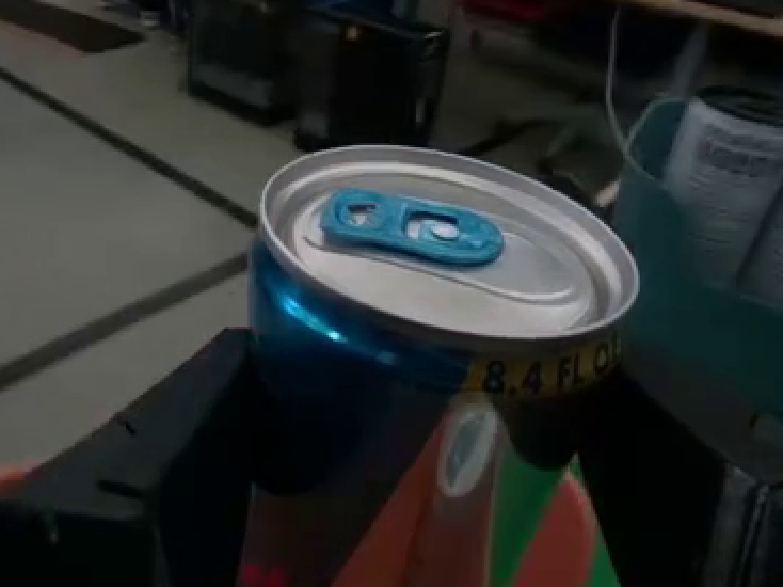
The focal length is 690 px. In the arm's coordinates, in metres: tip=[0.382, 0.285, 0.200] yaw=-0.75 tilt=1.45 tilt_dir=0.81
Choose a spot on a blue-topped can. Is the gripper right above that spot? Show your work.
Blue-topped can: at (438, 310)
Spot straight below the gripper: (399, 359)
Error right in the picture ≈ 0.000 m
Error up in the picture ≈ -0.021 m (measured in the arm's xy plane; from this camera angle, the point appears above the landing spot)
Picture right, in the arm's axes = (cos(yaw), sin(yaw)) = (cos(-0.75), sin(-0.75)) = (0.732, -0.682)
Picture up, in the arm's axes = (-sin(yaw), cos(yaw)) = (0.682, 0.732)
Move = error right × picture right + error up × picture up = 0.000 × (0.732, -0.682) + (-0.021) × (0.682, 0.732) = (-0.014, -0.015) m
Goal = tip + move = (0.382, 0.285) + (-0.014, -0.015) = (0.368, 0.270) m
Distance to move = √((-0.014)² + (-0.015)²) = 0.021 m
Lined up (within 0.02 m)? 0.021 ≥ 0.02, so no
